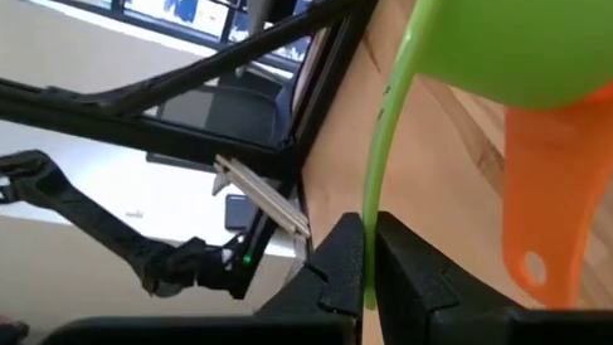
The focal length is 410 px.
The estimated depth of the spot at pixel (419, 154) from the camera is 0.28 m.
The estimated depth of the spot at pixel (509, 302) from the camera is 0.06 m.
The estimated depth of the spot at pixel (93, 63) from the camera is 2.98 m.
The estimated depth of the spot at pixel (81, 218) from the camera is 0.64 m.
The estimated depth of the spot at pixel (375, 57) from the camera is 0.39 m.
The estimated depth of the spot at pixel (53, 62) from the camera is 2.95 m.
